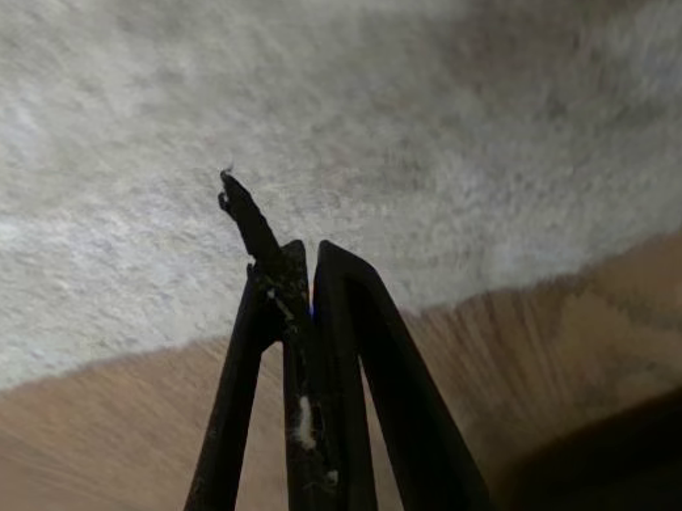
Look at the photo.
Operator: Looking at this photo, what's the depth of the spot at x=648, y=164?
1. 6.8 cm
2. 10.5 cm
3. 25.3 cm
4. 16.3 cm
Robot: 3
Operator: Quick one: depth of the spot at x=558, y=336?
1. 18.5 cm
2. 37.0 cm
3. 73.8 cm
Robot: 2
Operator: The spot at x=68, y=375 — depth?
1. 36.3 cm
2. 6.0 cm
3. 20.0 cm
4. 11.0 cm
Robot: 1
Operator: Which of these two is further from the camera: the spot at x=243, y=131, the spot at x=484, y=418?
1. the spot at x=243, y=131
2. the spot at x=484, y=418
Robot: 2
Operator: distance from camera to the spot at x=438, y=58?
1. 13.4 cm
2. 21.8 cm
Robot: 2
